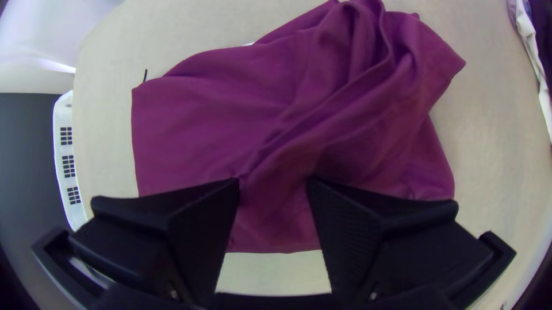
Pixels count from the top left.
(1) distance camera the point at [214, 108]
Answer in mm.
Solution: 128
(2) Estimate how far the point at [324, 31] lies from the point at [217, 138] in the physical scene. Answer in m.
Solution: 0.094
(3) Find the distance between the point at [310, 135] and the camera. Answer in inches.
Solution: 3.8
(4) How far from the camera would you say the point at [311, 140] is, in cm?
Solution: 9.5
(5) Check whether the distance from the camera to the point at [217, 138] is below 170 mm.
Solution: yes
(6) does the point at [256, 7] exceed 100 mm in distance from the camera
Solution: yes
